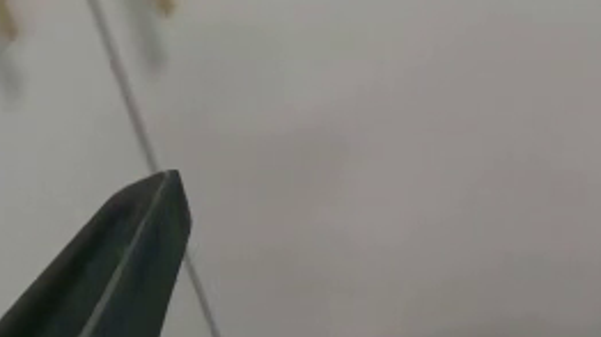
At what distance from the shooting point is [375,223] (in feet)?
1.88

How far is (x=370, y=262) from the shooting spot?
597 millimetres

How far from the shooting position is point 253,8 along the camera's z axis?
45.7 cm

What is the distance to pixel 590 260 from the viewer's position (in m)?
0.63

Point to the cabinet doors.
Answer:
(427, 145)

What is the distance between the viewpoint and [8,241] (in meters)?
0.54

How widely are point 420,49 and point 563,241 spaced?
23.7 cm

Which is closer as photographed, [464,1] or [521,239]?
[464,1]

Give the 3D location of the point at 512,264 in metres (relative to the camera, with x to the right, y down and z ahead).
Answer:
(0.181, 0.082, 0.623)

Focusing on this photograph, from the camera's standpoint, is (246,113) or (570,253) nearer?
(246,113)

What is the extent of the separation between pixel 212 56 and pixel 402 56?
0.12 m

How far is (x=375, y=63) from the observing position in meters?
0.49

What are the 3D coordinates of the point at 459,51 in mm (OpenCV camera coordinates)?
(105, -76, 491)

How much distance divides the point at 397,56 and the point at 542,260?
0.817 feet

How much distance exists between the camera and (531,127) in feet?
1.76

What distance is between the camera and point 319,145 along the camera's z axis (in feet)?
1.72

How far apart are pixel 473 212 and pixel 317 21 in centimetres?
20.7
